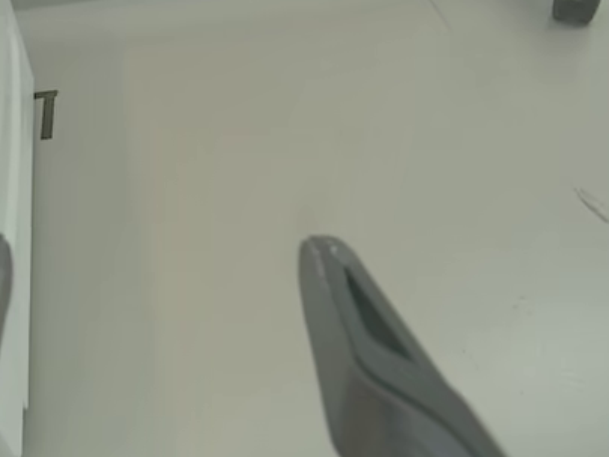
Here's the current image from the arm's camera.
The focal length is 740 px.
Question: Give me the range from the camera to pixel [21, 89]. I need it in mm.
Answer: 621 millimetres

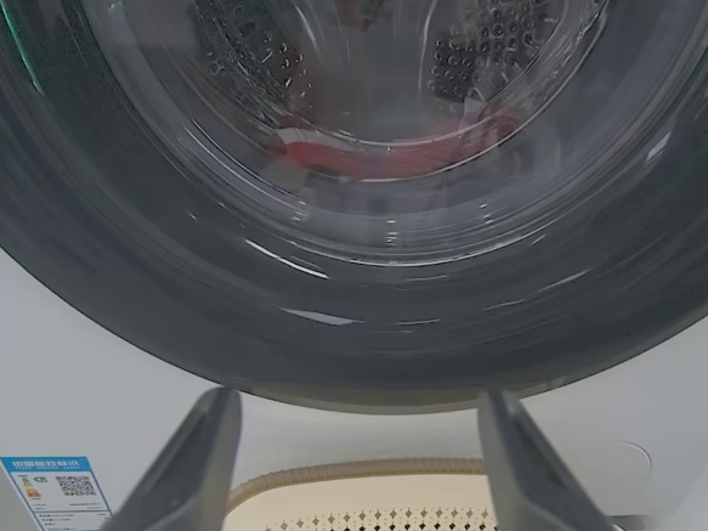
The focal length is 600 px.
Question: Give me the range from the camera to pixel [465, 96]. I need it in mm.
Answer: 342 millimetres

